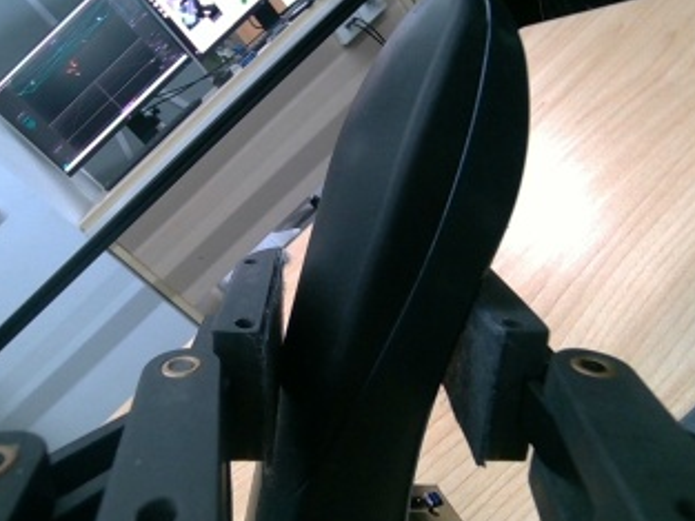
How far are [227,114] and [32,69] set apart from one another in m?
0.92

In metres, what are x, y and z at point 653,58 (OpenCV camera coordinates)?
(0.223, -0.148, 0.370)

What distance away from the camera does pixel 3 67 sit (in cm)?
170.2

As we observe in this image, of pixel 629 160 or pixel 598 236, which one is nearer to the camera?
pixel 598 236

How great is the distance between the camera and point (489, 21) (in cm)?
6.8

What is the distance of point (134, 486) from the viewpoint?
48 millimetres

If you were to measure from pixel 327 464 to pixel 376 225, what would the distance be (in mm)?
39

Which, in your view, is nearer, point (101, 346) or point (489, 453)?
point (489, 453)

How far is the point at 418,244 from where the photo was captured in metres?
0.07

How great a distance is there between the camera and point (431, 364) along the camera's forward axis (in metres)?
0.08

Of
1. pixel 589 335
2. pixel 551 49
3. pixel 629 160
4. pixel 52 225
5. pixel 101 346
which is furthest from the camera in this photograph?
pixel 101 346

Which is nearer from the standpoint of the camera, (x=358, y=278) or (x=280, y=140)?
(x=358, y=278)

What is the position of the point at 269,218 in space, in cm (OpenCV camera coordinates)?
(-26.1, -14.0, 158.6)

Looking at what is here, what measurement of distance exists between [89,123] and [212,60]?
1.613 ft

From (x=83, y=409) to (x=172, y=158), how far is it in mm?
853

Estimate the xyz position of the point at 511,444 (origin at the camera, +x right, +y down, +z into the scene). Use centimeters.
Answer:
(2.6, 3.0, 7.9)

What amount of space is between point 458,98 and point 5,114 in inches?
75.85

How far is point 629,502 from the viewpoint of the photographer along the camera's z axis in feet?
0.16

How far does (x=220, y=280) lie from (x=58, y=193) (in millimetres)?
564

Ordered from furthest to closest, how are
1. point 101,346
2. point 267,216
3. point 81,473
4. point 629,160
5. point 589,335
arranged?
point 267,216 > point 101,346 > point 629,160 > point 589,335 > point 81,473

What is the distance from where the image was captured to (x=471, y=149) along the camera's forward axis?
7.0 centimetres

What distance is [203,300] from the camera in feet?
5.07

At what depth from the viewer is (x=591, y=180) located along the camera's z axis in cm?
31.8
